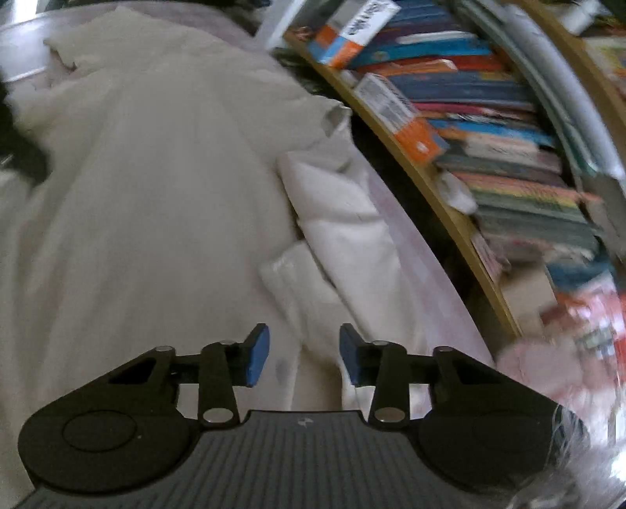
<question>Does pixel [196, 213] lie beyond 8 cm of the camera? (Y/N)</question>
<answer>Y</answer>
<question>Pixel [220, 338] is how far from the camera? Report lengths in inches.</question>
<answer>around 6.4 in</answer>
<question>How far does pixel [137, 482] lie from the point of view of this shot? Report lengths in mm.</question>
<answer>around 33 mm</answer>
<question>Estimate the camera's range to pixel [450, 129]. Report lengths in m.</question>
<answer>around 0.355 m</answer>
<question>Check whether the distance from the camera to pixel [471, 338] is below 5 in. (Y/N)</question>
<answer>N</answer>
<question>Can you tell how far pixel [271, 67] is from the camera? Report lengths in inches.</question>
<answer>around 14.1 in</answer>
